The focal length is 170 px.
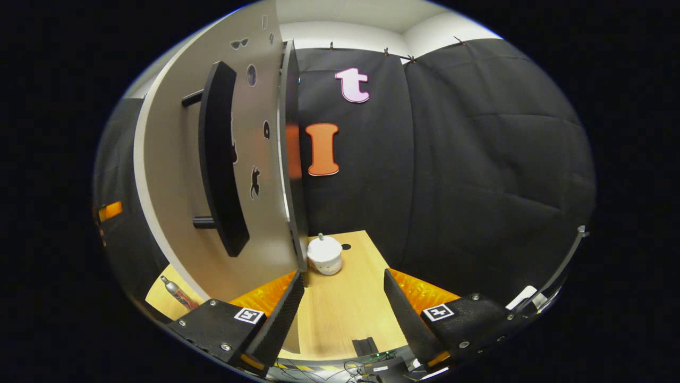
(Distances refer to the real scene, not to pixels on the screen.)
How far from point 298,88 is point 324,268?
0.96m

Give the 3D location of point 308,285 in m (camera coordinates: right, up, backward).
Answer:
(-0.128, -0.392, -0.552)

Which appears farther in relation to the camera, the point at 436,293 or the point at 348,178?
the point at 348,178

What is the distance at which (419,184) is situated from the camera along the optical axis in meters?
0.91

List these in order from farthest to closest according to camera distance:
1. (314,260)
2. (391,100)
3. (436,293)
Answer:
(391,100) > (314,260) > (436,293)

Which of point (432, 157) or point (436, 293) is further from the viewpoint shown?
point (432, 157)

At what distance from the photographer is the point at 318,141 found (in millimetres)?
808

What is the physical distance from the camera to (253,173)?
231mm

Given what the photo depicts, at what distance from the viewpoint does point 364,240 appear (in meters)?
0.86

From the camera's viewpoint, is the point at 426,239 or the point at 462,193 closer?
the point at 462,193

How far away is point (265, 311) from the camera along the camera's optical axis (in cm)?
7.5

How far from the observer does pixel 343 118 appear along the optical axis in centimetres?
80.0

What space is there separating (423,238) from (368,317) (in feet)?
2.16

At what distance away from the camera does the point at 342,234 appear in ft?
3.12

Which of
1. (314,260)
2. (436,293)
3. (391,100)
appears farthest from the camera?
(391,100)

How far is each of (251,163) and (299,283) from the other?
0.640 feet

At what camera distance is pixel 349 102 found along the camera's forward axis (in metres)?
0.78

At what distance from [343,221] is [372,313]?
609 millimetres

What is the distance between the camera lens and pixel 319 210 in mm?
905

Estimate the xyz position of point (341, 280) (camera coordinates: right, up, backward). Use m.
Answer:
(-0.002, -0.369, -0.576)

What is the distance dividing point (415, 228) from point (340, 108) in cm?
89.7

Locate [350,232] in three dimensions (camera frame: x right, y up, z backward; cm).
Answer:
(5.1, -24.6, -97.0)

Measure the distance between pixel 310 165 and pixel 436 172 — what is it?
65.6 centimetres
